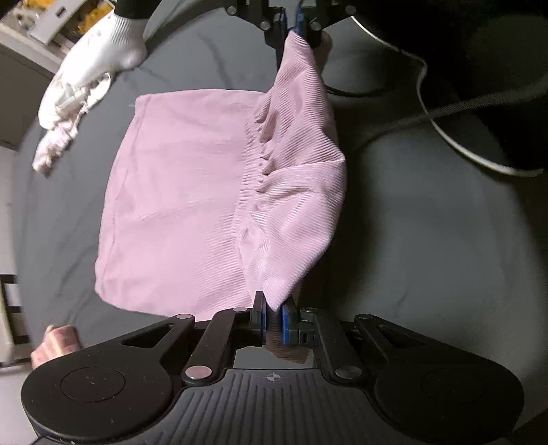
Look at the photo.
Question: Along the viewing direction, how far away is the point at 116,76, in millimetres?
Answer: about 371 mm

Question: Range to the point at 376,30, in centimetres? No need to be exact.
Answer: about 25 cm

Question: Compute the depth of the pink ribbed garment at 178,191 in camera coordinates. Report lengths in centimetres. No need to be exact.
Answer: about 28 cm

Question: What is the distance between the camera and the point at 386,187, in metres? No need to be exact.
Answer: about 0.24 m

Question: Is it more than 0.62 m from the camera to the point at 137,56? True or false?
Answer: false

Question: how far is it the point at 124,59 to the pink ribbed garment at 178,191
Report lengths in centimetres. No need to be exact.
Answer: about 33 cm

